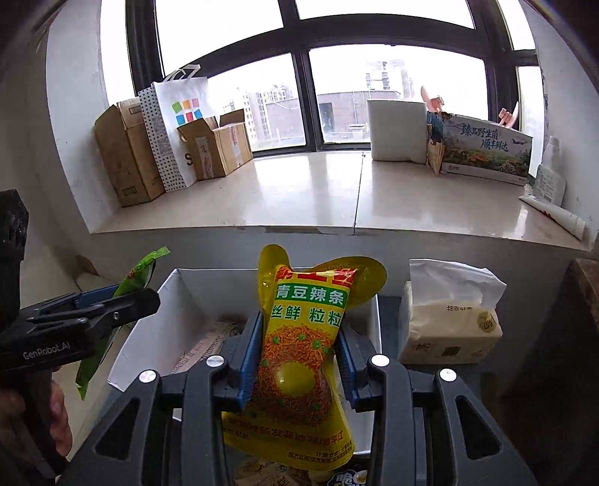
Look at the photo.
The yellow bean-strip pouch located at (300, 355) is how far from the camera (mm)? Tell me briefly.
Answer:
About 87 millimeters.
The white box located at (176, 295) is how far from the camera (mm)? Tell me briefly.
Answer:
About 323 millimeters.
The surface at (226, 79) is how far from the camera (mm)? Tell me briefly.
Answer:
About 684 millimeters.
